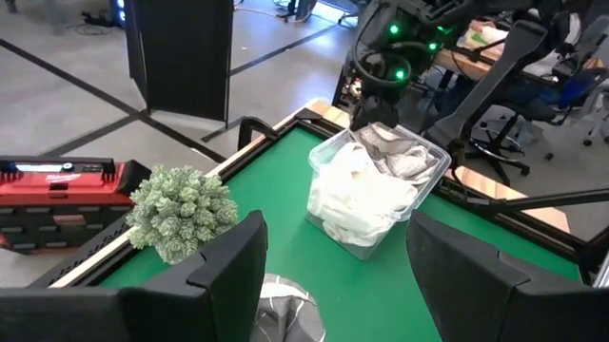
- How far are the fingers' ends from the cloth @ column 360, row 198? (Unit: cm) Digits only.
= 38.7
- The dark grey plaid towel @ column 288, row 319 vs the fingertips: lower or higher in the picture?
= lower
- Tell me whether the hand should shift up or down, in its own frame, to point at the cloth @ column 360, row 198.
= down
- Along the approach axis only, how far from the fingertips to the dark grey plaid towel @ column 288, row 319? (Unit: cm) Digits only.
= 10.7
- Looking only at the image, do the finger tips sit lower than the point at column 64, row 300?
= no
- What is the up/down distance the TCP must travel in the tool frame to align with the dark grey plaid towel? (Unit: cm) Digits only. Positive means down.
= 15.1
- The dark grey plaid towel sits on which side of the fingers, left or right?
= left
